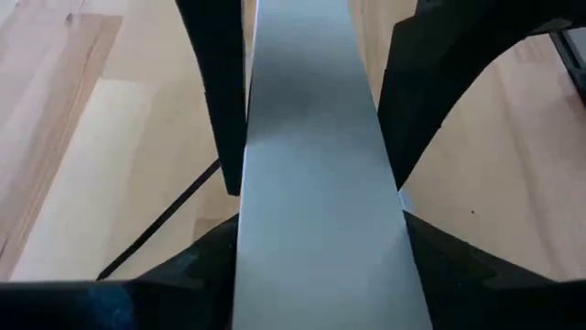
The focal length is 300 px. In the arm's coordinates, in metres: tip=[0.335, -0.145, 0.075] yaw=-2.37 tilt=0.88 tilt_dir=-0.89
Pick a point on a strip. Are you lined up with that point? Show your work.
Strip: pixel (311, 165)
Spot straight below the gripper: (323, 219)
Error right in the image ≈ -0.007 m
Error up in the image ≈ 0.008 m
Image right, in the arm's axes = (cos(yaw), sin(yaw)) = (cos(-2.37), sin(-2.37)) = (-0.717, -0.697)
Image up, in the arm's axes = (-sin(yaw), cos(yaw)) = (0.697, -0.717)
Move = error right × image right + error up × image up = -0.007 × (-0.717, -0.697) + 0.008 × (0.697, -0.717) = (0.011, -0.001) m
Target = tip + move = (0.335, -0.145) + (0.011, -0.001) = (0.346, -0.146) m
Distance to move = √(0.011² + (-0.001)²) = 0.011 m
Lined up (within 0.02 m)? 0.011 < 0.02, so yes
